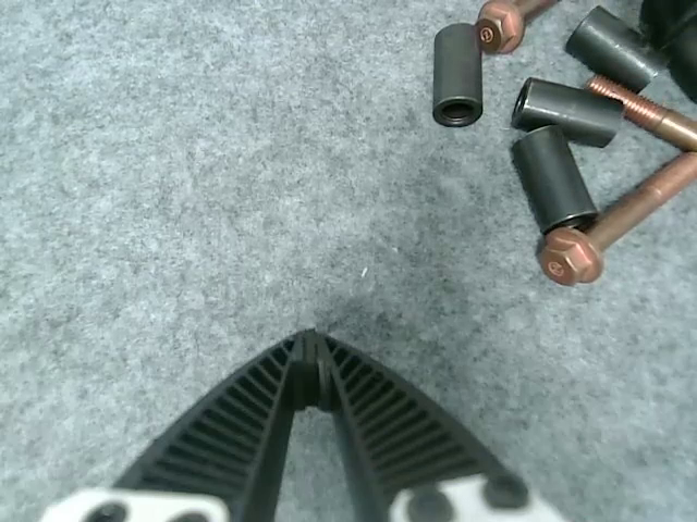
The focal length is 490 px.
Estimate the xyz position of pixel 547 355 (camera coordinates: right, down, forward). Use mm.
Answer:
(68, 31, 162)

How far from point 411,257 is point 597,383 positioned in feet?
0.239

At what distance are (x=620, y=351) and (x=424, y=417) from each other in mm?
103

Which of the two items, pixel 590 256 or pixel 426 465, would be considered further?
pixel 590 256

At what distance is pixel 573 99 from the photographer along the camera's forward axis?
0.556ft

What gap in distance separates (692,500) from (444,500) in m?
0.137

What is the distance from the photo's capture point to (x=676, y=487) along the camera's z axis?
158mm

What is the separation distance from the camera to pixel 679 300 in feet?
0.553

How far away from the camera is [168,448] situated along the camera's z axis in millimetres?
88

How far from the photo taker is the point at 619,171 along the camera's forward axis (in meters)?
0.177

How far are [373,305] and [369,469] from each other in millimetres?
89

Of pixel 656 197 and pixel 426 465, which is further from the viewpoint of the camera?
pixel 656 197

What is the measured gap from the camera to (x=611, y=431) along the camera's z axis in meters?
0.160

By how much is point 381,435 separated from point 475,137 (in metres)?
0.126

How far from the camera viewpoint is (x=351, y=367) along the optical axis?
0.386ft

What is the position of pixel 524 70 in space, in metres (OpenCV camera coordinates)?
(0.070, -0.071, 0.187)

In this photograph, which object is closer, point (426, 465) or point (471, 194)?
point (426, 465)

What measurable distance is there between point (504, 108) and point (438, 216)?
0.049 meters

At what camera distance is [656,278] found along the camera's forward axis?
0.557 ft

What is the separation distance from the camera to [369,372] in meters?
0.115

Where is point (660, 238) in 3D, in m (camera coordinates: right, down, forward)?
(0.111, -0.007, 0.172)
